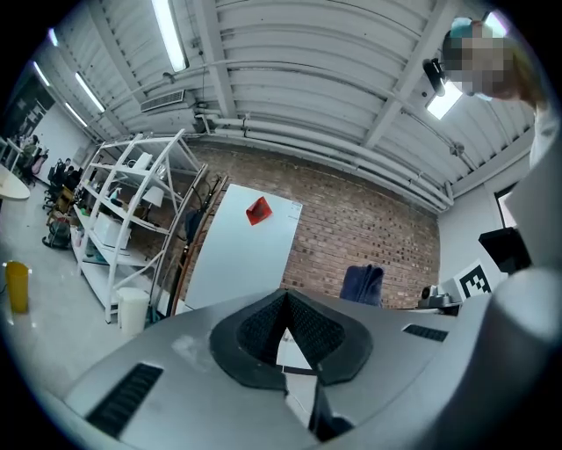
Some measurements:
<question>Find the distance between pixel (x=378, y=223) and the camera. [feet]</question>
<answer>Approximately 4.9 feet.</answer>
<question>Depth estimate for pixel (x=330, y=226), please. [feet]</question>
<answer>Pixel (x=330, y=226) sits about 4.8 feet away.</answer>
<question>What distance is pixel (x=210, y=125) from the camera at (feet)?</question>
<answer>Approximately 4.9 feet.</answer>
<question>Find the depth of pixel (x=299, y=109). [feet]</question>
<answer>Looks like 4.5 feet.</answer>
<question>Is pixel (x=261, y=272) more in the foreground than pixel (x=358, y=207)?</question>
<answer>yes</answer>
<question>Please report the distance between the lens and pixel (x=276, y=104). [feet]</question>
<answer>Estimated at 4.5 feet.</answer>
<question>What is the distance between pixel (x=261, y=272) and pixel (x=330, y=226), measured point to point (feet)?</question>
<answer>Best guess: 3.4 feet.</answer>
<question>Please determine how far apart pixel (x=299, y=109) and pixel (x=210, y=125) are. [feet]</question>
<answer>roughly 4.1 feet</answer>
